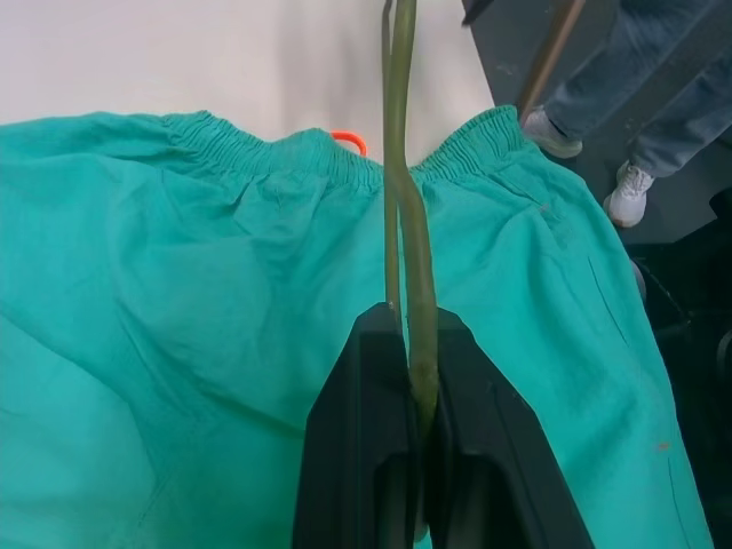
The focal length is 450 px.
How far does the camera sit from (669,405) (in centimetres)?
20.0

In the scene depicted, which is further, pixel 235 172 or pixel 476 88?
pixel 476 88

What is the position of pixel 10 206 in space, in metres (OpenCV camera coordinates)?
(-0.156, -0.031, 0.195)

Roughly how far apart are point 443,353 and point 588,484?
15.7 centimetres

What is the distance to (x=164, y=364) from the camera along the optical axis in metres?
0.18

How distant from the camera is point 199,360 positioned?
0.17 m

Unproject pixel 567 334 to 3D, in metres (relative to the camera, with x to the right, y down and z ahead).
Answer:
(0.094, 0.027, 0.211)

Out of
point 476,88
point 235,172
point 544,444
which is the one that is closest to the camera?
point 544,444

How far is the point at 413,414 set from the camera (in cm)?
6.3

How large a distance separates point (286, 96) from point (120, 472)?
0.769 ft

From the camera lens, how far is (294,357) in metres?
0.18

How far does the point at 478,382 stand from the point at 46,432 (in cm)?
17.0

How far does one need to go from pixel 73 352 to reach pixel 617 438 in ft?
0.74

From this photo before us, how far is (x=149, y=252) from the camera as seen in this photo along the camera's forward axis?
0.20m

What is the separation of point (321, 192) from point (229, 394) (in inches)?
4.08

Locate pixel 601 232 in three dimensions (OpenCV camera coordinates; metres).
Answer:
(0.123, -0.023, 0.235)

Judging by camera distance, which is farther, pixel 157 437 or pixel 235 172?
pixel 235 172

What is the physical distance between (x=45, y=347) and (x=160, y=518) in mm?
81

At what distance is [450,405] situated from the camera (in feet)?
0.21

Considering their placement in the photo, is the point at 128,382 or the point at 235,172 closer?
the point at 128,382

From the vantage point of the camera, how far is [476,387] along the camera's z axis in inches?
2.60

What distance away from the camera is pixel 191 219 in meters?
0.22

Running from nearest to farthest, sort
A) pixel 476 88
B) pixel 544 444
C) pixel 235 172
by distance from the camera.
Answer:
pixel 544 444 → pixel 235 172 → pixel 476 88
